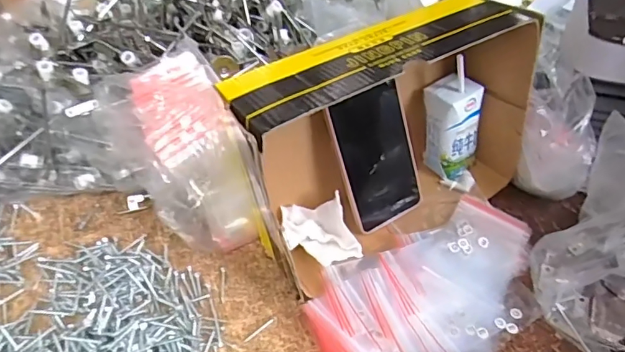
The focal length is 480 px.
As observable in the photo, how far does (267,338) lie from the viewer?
42.0cm

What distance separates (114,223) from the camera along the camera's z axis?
0.517 metres

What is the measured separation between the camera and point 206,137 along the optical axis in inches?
18.80

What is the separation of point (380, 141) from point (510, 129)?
0.224m

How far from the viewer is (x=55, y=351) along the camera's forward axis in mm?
403

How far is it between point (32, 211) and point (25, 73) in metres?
0.157

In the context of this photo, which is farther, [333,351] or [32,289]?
[32,289]

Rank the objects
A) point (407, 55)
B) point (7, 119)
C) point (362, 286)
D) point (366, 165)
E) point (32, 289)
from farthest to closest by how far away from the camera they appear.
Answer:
point (366, 165) > point (7, 119) > point (32, 289) > point (362, 286) > point (407, 55)

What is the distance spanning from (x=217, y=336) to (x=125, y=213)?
0.616 feet

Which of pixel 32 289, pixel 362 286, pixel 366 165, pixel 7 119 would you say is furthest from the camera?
pixel 366 165

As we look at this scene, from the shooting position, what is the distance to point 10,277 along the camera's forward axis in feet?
1.545

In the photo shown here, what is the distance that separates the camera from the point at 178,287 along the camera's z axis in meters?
0.456

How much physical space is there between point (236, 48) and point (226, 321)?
1.034ft

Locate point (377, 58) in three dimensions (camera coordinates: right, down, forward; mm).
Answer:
(51, -91, 367)

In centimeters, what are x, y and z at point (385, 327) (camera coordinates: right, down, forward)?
(6.2, 12.7, 39.4)

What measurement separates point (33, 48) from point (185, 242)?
0.310 metres

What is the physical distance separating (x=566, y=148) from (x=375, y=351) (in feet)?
0.832

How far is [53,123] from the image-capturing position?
547 mm

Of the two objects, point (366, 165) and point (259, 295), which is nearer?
point (259, 295)

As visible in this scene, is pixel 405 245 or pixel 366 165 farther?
pixel 366 165

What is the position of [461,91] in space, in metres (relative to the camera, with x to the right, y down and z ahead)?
(0.147, -0.084, 0.460)

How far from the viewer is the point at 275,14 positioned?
0.585 metres

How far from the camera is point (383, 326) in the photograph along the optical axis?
0.394 m
